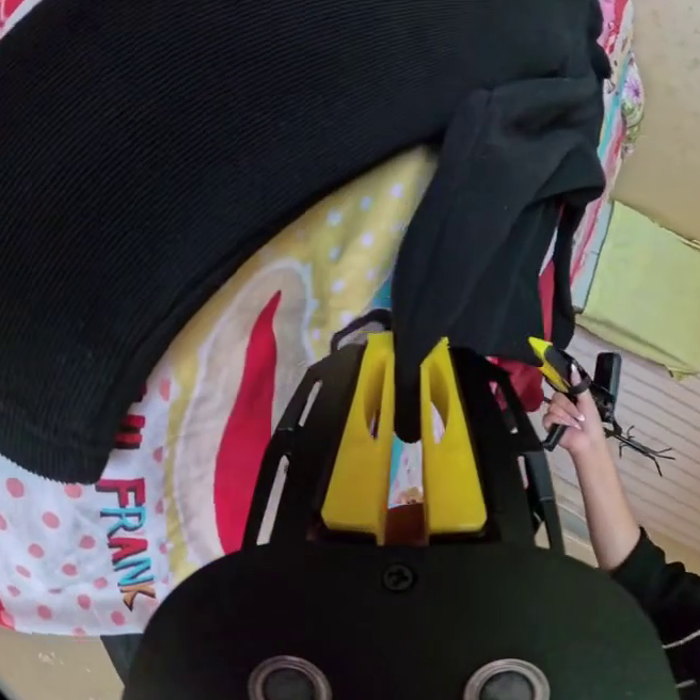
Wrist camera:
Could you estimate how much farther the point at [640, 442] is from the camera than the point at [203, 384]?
Estimated 1475 millimeters.
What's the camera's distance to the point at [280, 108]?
Roughly 104 millimeters from the viewpoint.
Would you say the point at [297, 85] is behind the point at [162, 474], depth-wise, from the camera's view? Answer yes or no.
no
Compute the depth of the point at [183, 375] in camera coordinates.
The depth is 142 millimeters.
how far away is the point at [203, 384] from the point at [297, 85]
Approximately 150 millimeters.
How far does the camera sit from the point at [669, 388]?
The camera is 1484 millimeters from the point at [669, 388].
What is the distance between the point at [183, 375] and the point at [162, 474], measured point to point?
~60 millimeters
